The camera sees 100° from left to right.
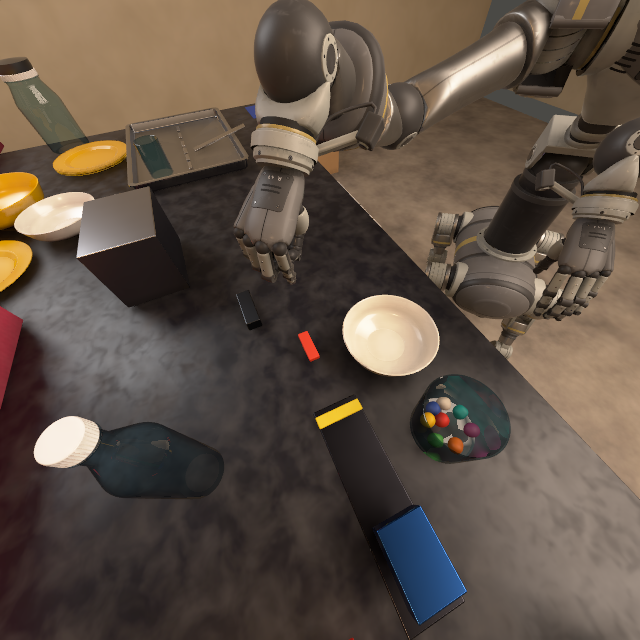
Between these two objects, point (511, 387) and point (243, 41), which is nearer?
point (511, 387)

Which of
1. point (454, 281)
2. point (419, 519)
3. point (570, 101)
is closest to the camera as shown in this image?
point (419, 519)

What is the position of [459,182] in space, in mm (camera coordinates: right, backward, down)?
(1195, -2262, -1177)

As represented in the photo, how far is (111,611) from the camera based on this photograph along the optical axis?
0.326m

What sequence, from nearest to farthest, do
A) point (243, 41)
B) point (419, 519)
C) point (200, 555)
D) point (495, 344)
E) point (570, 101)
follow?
1. point (419, 519)
2. point (200, 555)
3. point (495, 344)
4. point (243, 41)
5. point (570, 101)

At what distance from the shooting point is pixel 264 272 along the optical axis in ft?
0.936

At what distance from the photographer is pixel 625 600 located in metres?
0.314

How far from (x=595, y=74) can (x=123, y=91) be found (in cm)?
307.2

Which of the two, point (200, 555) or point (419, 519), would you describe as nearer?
point (419, 519)

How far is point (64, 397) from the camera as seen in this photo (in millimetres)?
485

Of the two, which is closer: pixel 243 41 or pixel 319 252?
pixel 319 252

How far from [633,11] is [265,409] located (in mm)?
859

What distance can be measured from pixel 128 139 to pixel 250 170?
55.5cm

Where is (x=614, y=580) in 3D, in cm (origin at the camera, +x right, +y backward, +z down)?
(36.1, -32.4, 32.0)

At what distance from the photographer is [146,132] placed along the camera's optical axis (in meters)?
1.158

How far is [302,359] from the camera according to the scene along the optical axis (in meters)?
0.510

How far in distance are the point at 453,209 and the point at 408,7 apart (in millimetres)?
2189

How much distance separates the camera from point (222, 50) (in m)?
2.234

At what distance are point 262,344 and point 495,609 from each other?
0.490 metres

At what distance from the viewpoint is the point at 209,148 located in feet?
3.420

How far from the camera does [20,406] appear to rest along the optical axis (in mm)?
479

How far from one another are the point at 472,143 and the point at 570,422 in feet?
8.928

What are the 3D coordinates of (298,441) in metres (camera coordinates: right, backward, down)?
(-0.035, -0.427, 0.197)
